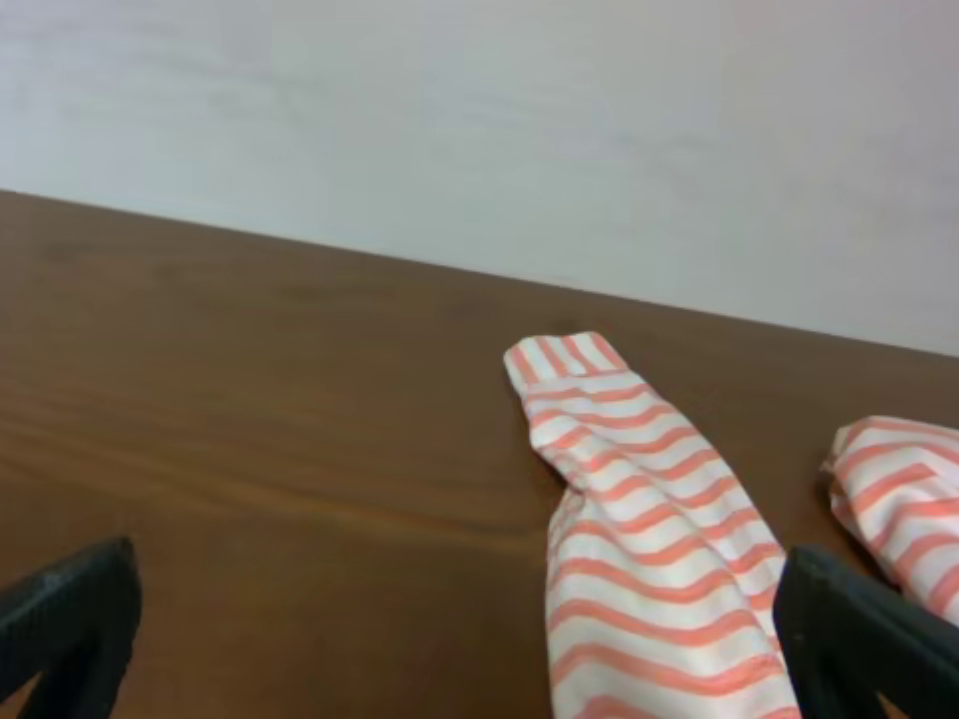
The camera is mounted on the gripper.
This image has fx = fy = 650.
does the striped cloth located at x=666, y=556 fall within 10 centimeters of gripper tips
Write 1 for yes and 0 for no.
0

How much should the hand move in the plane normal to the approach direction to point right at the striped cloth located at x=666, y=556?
right by 10.2 centimeters and down by 15.1 centimeters

